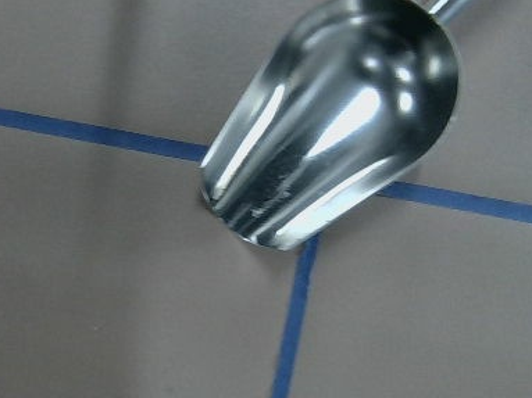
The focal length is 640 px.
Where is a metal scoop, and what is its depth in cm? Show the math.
Pixel: (336, 119)
Edges: (318, 7), (450, 115)
Span in the image = sqrt((450 - 318)**2 + (115 - 7)**2) = 171 px
Actual span ~ 8.8 cm
Depth = focal length * actual span / span in the image = 640 * 8.8 / 171 = 32.9 cm
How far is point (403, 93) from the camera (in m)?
0.340
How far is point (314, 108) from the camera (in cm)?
34.5
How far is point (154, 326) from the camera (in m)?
0.371
